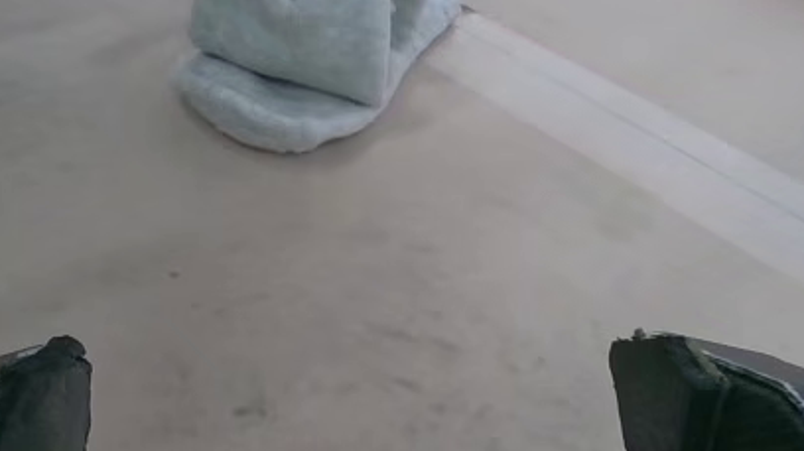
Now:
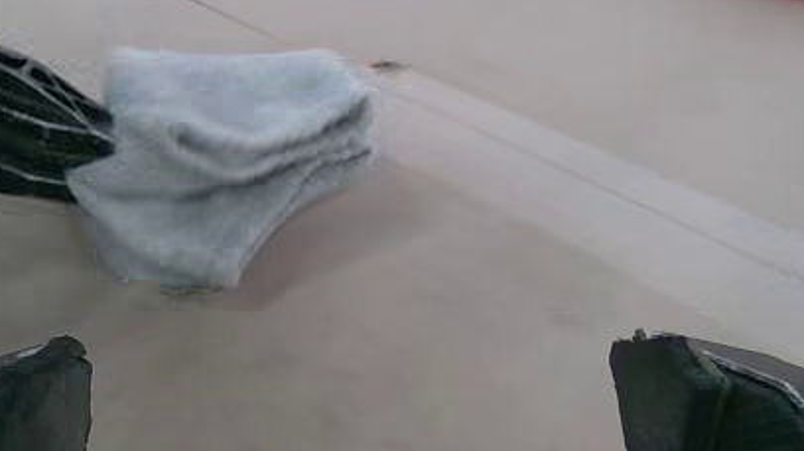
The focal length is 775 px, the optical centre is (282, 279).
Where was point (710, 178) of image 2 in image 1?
[737, 130]
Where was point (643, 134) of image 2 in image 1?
[683, 89]
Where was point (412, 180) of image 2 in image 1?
[486, 104]
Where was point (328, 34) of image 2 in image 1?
out of view
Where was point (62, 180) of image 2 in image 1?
moved
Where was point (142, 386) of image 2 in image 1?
[272, 239]
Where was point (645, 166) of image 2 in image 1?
[683, 115]
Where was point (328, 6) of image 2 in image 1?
out of view
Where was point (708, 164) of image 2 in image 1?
[736, 119]
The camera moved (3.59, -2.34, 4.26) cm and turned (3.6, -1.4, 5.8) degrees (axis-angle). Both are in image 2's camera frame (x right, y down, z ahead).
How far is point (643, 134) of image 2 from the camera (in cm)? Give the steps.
Same point in image 1: (683, 89)
Lens distortion: small
With the camera's turn undone = (683, 89) rotated by (-3.6, 1.4, -5.8) degrees = (682, 98)
Shift in x = 682 − 643 = 39 px
Pixels from centre = 682 − 282 = 400 px
Depth = (focal length × move right − pixels from centre × move ahead) / shift = (775 × 3.59 − 400 × 4.26) / 39 = (2782.25 − 1704) / 39 = 1078.25 / 39 = 27.6 cm
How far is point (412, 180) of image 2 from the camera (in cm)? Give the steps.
Same point in image 1: (486, 104)
Lens distortion: small
With the camera's turn undone = (486, 104) rotated by (-3.6, 1.4, -5.8) degrees = (487, 133)
Shift in x = 487 − 412 = 75 px
Pixels from centre = 487 − 282 = 205 px
Depth = (focal length × move right − pixels from centre × move ahead) / shift = (775 × 3.59 − 205 × 4.26) / 75 = (2782.25 − 873.3) / 75 = 1908.95 / 75 = 25.5 cm
